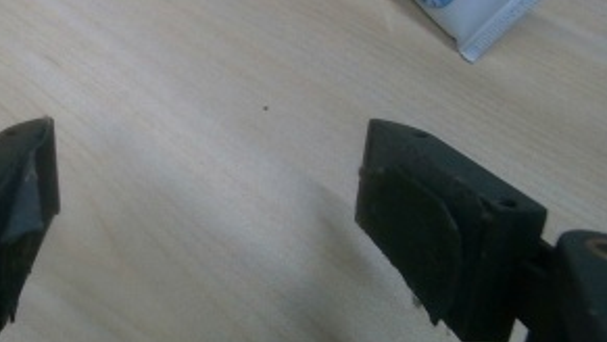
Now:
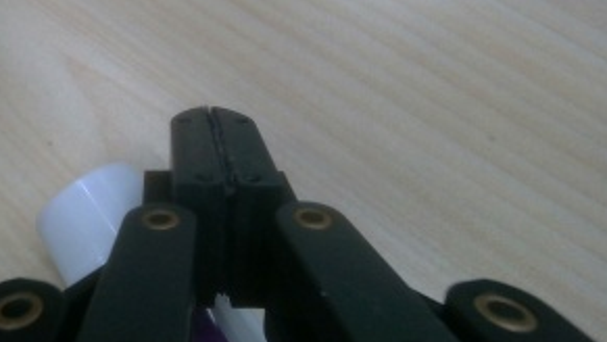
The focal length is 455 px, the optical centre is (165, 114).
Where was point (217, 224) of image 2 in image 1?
on the gripper
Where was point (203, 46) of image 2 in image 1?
out of view
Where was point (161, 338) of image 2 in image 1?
on the gripper
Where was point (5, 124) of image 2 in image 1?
out of view
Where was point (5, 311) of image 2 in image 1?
on the gripper
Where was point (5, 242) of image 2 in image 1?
out of view
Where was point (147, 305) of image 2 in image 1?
on the gripper
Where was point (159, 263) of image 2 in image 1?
on the gripper
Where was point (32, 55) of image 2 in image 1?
out of view
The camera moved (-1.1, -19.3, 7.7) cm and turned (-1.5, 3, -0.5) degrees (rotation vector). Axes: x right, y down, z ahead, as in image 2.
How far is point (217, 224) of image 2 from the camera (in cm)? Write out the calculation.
Same point in image 1: it moves with the camera, so can't triangulate
Depth ≈ 7.8 cm
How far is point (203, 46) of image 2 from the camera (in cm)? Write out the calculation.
Same point in image 1: out of view, so can't triangulate
Depth ≈ 14.8 cm
